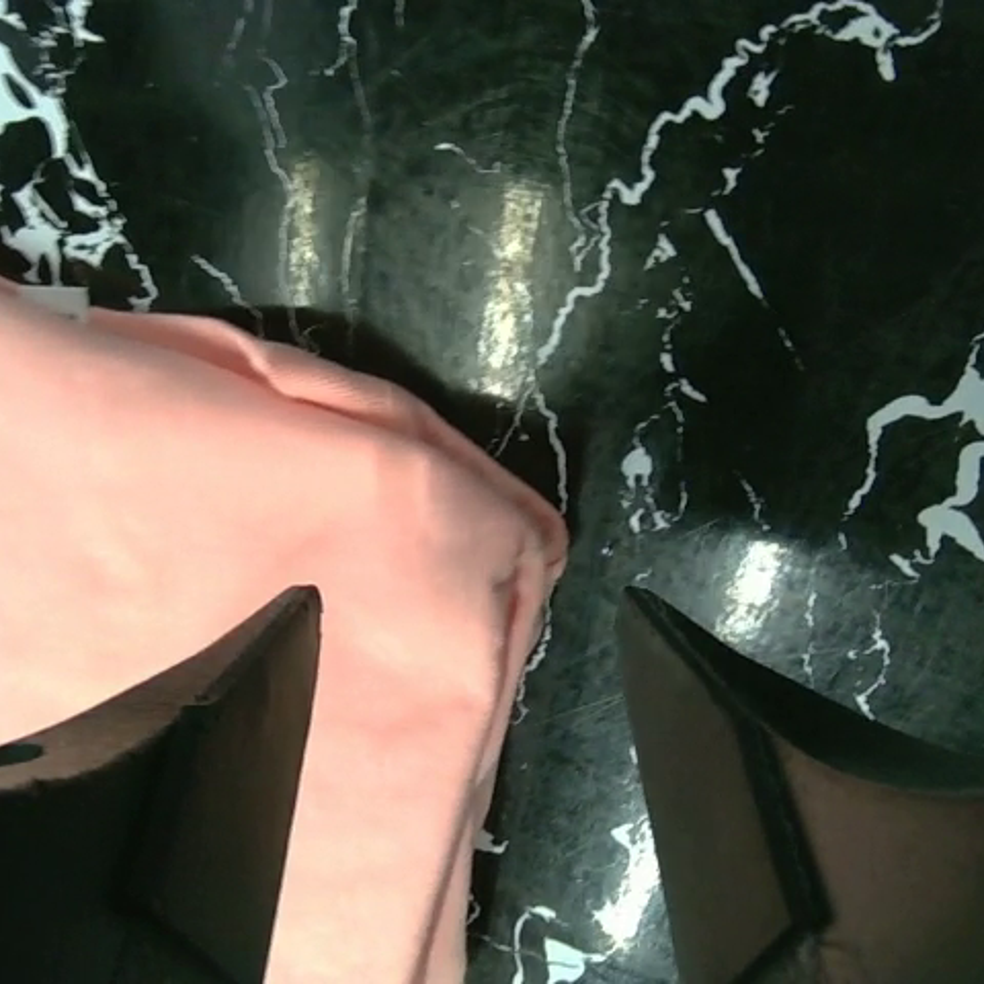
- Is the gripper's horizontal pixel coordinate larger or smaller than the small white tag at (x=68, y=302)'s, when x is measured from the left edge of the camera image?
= larger
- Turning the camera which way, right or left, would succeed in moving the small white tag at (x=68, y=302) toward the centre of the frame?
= left
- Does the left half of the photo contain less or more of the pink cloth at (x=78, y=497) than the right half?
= more
